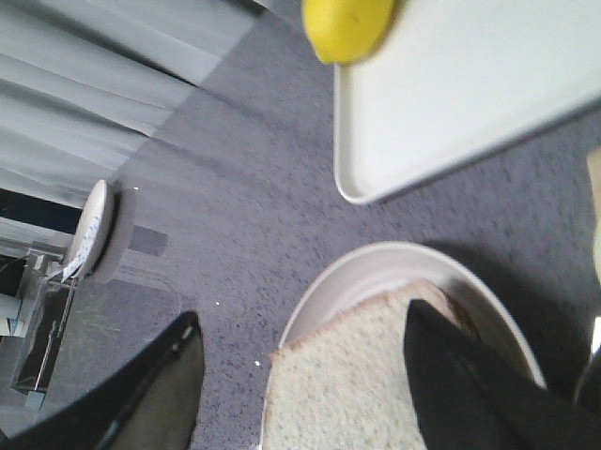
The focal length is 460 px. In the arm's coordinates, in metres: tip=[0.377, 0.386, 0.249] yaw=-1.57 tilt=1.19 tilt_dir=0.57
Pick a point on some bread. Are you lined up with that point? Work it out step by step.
Bread: pixel (339, 396)
Going straight down, the gripper lands at: (582, 392)
Gap right in the image ≈ -0.092 m
Gap up in the image ≈ 0.007 m
Image right, in the arm's axes = (cos(yaw), sin(yaw)) = (cos(-1.57), sin(-1.57)) = (0.001, -1.000)
Image up, in the arm's axes = (-sin(yaw), cos(yaw)) = (1.000, 0.001)
Move = gap right × image right + gap up × image up = -0.092 × (0.001, -1.000) + 0.007 × (1.000, 0.001) = (0.007, 0.092) m
Goal = tip + move = (0.377, 0.386) + (0.007, 0.092) = (0.384, 0.478) m
Distance to move = √(0.007² + 0.092²) = 0.092 m
Lined up (within 0.02 m)? 0.092 ≥ 0.02, so no
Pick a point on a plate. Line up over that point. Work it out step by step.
Plate: pixel (377, 267)
Going straight down, the gripper lands at: (582, 392)
Gap right in the image ≈ -0.087 m
Gap up in the image ≈ 0.081 m
Image right, in the arm's axes = (cos(yaw), sin(yaw)) = (cos(-1.57), sin(-1.57)) = (0.001, -1.000)
Image up, in the arm's axes = (-sin(yaw), cos(yaw)) = (1.000, 0.001)
Move = gap right × image right + gap up × image up = -0.087 × (0.001, -1.000) + 0.081 × (1.000, 0.001) = (0.081, 0.087) m
Goal = tip + move = (0.377, 0.386) + (0.081, 0.087) = (0.458, 0.473) m
Distance to move = √(0.081² + 0.087²) = 0.119 m
Lined up before moving (within 0.02 m)? 0.119 ≥ 0.02, so no
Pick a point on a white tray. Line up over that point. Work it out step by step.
White tray: pixel (466, 74)
Going straight down, the gripper lands at: (582, 392)
Gap right in the image ≈ -0.011 m
Gap up in the image ≈ 0.186 m
Image right, in the arm's axes = (cos(yaw), sin(yaw)) = (cos(-1.57), sin(-1.57)) = (0.001, -1.000)
Image up, in the arm's axes = (-sin(yaw), cos(yaw)) = (1.000, 0.001)
Move = gap right × image right + gap up × image up = -0.011 × (0.001, -1.000) + 0.186 × (1.000, 0.001) = (0.186, 0.011) m
Goal = tip + move = (0.377, 0.386) + (0.186, 0.011) = (0.563, 0.397) m
Distance to move = √(0.186² + 0.011²) = 0.186 m
Lined up before moving (within 0.02 m)? 0.186 ≥ 0.02, so no
